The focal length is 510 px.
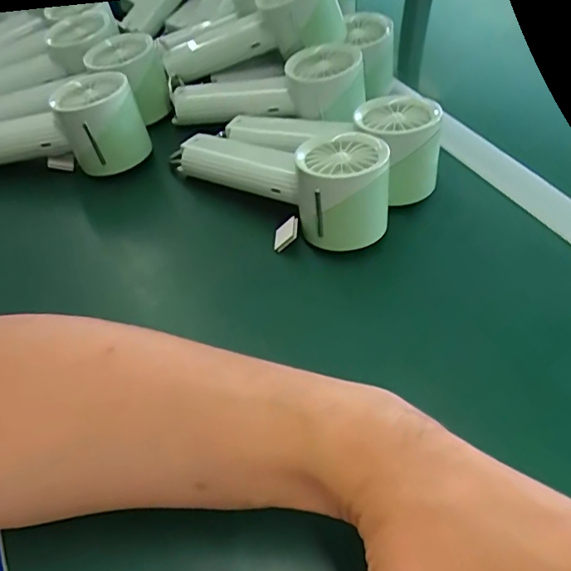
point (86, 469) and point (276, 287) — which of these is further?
point (276, 287)

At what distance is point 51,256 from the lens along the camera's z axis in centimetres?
45.8

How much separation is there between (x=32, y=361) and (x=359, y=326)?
224 millimetres

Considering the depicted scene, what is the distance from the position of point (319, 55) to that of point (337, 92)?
0.126 feet

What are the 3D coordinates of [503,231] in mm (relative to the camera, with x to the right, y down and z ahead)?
(158, -39, 370)

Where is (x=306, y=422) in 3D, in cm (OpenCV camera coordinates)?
(0.8, 5.3, 19.7)

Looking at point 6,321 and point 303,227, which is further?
point 303,227

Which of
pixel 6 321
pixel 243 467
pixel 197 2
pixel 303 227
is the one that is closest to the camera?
pixel 243 467

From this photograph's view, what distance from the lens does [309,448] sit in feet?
0.64

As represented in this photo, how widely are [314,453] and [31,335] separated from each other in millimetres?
138

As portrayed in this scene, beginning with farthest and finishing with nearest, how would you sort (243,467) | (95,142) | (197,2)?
(197,2) > (95,142) > (243,467)

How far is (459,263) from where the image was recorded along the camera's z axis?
0.37 metres

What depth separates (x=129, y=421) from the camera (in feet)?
0.68

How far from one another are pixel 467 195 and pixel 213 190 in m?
0.20

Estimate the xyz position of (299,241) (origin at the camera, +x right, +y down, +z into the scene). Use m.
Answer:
(0.010, -0.031, 0.367)

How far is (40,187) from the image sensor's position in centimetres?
43.0

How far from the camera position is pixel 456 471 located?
7.02 inches

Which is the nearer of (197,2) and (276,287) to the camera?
(276,287)

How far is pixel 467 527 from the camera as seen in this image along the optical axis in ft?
0.54

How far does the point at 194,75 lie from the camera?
46.1 cm

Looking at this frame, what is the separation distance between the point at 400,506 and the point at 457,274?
22.5 cm

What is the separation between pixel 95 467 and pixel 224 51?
37.8cm

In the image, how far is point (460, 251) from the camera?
0.37 m
